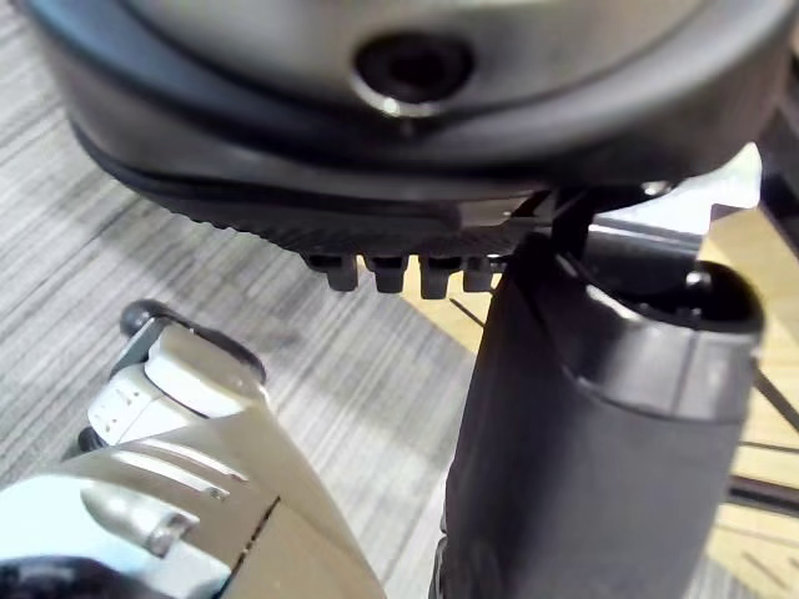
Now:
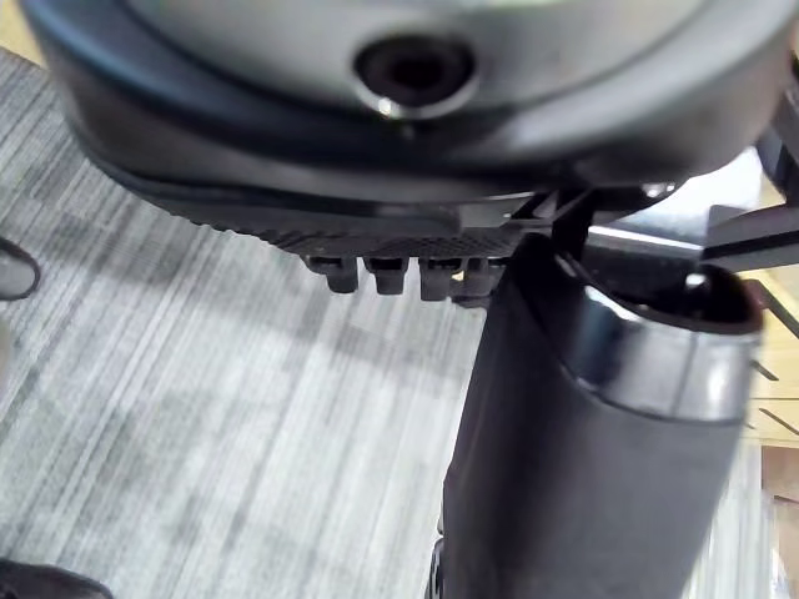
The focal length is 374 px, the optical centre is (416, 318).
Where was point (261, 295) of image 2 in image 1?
[412, 419]
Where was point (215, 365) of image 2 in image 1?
[363, 472]
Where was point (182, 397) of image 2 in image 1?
[333, 495]
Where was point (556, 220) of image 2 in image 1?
on the gripper
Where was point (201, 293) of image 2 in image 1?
[371, 409]
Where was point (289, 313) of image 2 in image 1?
[428, 439]
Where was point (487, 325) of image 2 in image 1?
on the gripper
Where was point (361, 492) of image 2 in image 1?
out of view
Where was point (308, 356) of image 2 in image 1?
[433, 481]
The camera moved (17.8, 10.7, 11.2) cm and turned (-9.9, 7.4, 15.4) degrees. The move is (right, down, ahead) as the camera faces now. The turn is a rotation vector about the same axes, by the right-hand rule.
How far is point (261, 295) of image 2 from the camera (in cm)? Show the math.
Match in image 1: (412, 419)
Lens distortion: small
Without the rotation = (412, 419) rotated by (9.9, -7.4, -15.4) degrees = (383, 357)
Disparity in x = 383 − 261 = 122 px
Pixels from centre = 383 − 416 = -33 px
Depth = (focal length × move right − pixels from centre × move ahead) / disparity = (374 × 17.8 − (-33) × 11.2) / 122 = (6657.2 − (-369.6)) / 122 = 7026.8 / 122 = 57.6 cm
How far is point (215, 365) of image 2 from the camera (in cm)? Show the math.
Match in image 1: (363, 472)
Lens distortion: small
Without the rotation = (363, 472) rotated by (9.9, -7.4, -15.4) degrees = (351, 418)
Disparity in x = 351 − 215 = 136 px
Pixels from centre = 351 − 416 = -65 px
Depth = (focal length × move right − pixels from centre × move ahead) / disparity = (374 × 17.8 − (-65) × 11.2) / 136 = (6657.2 − (-728)) / 136 = 7385.2 / 136 = 54.3 cm
